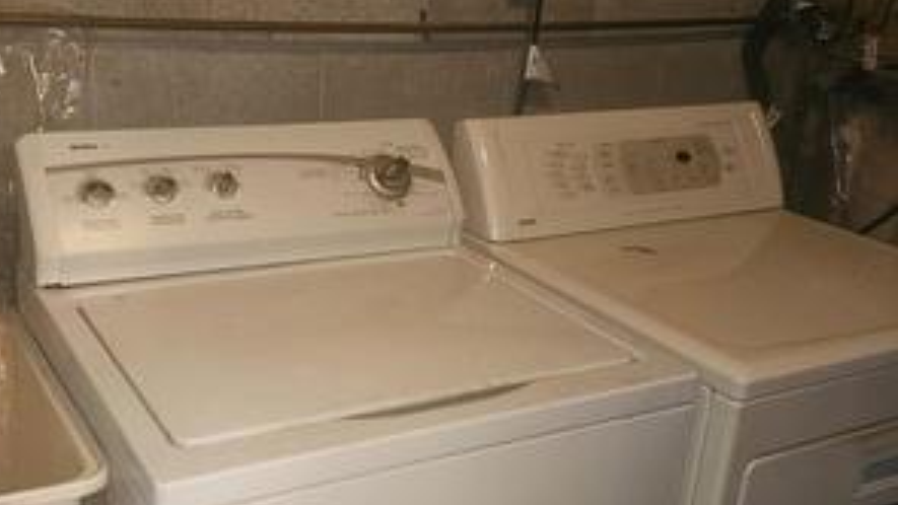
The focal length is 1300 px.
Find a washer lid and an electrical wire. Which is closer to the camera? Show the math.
Washer lid: at (336, 345), depth ≈ 142.1 cm
Electrical wire: at (534, 28), depth ≈ 204.6 cm
Depths: 142.1 < 204.6
Answer: washer lid
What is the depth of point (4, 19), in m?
1.626
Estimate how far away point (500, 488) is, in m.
1.308
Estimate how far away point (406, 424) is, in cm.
125.9
